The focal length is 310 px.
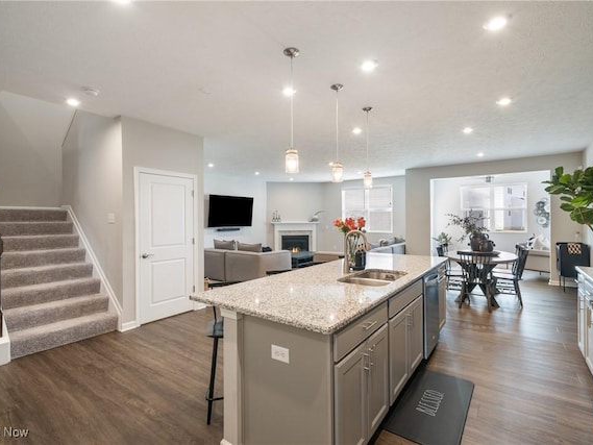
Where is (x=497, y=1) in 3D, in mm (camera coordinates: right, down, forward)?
(1229, -1348, 1841)

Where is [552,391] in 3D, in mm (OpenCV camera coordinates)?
(2108, 1386, 2466)

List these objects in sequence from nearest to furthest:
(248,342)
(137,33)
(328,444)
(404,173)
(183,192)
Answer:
(328,444), (248,342), (137,33), (183,192), (404,173)

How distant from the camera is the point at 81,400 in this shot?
2440 mm

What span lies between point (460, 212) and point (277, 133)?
722cm

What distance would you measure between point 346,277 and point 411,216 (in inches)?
237

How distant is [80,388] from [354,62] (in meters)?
3.56

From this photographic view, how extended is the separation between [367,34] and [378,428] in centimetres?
275

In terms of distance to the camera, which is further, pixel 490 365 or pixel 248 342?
pixel 490 365

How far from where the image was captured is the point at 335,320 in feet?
4.98

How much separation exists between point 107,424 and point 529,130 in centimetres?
604

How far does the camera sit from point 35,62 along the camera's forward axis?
105 inches

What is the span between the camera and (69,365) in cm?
303

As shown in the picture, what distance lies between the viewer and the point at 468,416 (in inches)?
86.4

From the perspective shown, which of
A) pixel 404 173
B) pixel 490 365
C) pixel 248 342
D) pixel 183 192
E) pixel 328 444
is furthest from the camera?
pixel 404 173

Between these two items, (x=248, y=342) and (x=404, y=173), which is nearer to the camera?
(x=248, y=342)

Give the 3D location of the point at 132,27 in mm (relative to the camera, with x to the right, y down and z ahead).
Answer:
(-1131, -1351, 2158)

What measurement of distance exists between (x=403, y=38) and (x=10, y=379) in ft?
14.1

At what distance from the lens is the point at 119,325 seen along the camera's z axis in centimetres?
397

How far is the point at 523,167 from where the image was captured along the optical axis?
6493 mm

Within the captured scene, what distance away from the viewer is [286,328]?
165cm

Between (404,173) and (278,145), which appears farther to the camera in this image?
(404,173)

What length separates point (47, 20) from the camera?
2.11 meters
